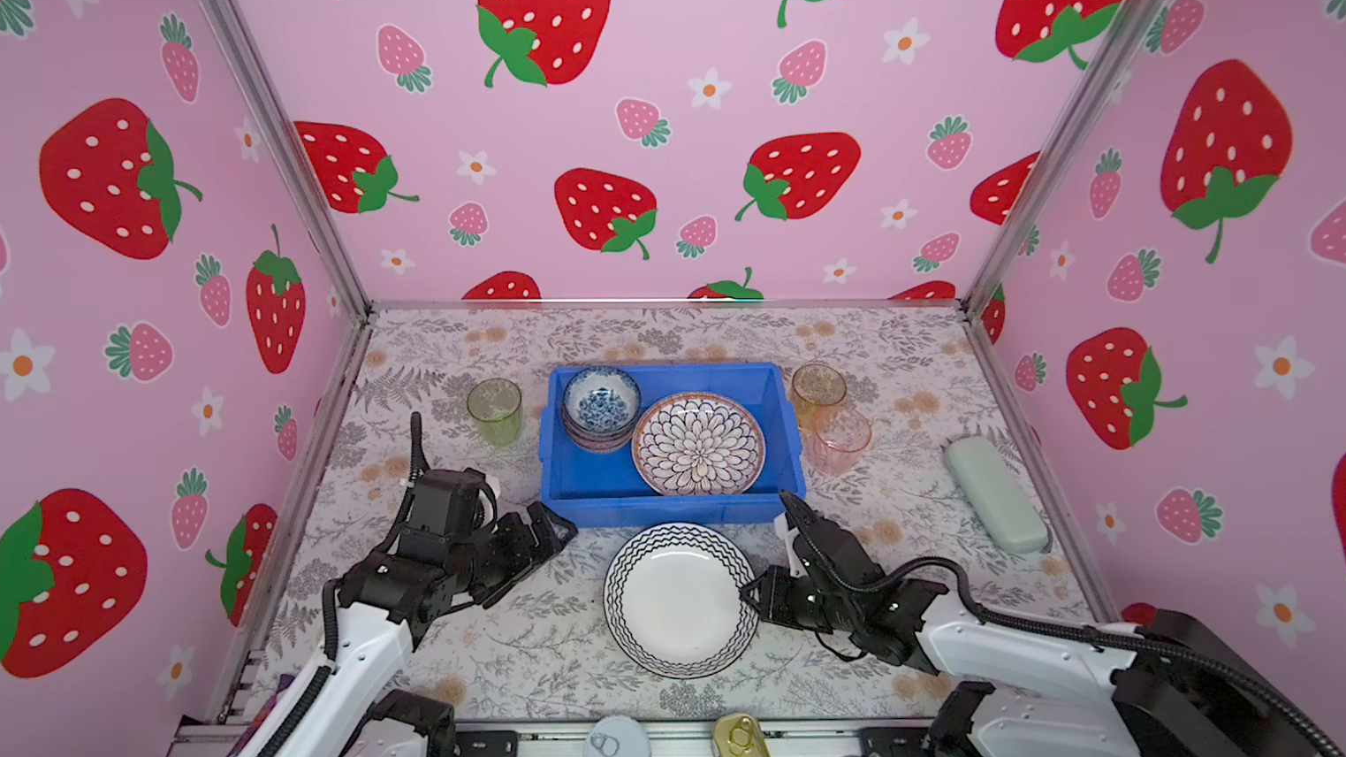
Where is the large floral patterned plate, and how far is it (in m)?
(688, 445), 1.027 m
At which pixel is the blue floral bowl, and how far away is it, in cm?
(601, 400), 100.8 cm
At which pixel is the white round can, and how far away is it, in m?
(618, 750), 0.717 m
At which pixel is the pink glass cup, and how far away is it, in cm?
(840, 439), 104.4 cm
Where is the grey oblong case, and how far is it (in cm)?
(977, 465), 98.2 cm
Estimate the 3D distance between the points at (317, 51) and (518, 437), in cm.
62.8
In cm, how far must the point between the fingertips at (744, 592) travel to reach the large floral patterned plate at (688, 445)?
24.6
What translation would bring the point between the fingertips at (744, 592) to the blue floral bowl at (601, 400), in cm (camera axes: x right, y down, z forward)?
-20.0, -25.3, 13.6
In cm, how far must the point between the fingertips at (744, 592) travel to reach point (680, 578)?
8.9
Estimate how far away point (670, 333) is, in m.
1.20
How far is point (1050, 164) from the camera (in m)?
1.02
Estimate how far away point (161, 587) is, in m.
0.73
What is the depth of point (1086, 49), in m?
0.90
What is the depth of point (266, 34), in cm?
88.1
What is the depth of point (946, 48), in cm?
91.6
